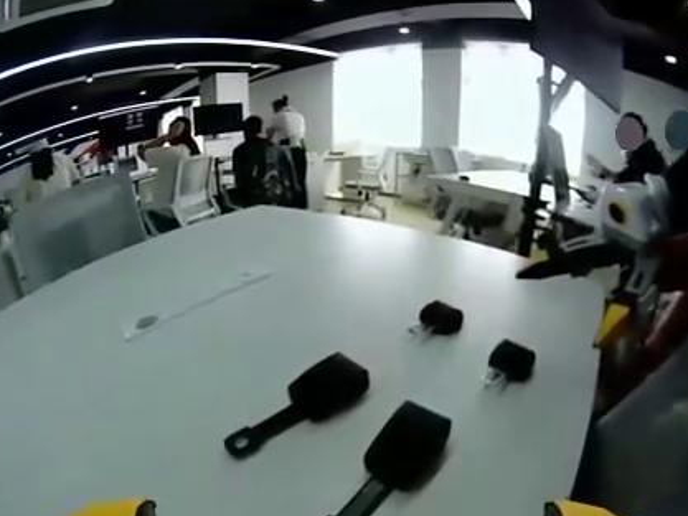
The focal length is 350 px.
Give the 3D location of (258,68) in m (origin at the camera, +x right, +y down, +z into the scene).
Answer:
(-1.498, -3.523, 5.555)

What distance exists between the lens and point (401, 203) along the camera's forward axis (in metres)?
4.329

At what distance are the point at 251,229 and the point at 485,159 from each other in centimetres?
409.2

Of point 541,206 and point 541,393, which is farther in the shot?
point 541,206

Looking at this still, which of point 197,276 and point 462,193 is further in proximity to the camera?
point 462,193

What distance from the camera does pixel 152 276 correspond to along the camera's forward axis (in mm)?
659

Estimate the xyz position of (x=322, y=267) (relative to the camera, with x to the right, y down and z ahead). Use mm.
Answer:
(-39, 18, 647)

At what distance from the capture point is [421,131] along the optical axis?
4654mm

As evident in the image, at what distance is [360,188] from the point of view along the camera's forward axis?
169.34 inches

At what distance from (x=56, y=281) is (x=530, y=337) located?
3.534ft

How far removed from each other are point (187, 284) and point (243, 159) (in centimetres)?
250.6

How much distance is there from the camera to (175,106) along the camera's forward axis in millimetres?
5797

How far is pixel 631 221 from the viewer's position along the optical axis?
26.7 centimetres

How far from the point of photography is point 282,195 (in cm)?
302.6

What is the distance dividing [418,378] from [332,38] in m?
5.948

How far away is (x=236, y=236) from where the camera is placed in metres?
0.875

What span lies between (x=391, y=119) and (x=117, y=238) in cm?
459.5

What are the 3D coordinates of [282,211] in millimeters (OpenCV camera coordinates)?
(-193, -152, 1105)

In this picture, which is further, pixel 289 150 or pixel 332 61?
pixel 332 61

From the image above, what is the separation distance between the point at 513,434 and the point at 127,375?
445 millimetres

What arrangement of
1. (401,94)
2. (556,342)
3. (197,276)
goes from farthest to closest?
1. (401,94)
2. (197,276)
3. (556,342)

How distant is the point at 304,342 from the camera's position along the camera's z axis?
42.1cm

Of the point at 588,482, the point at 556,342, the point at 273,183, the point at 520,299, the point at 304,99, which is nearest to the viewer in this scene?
the point at 588,482
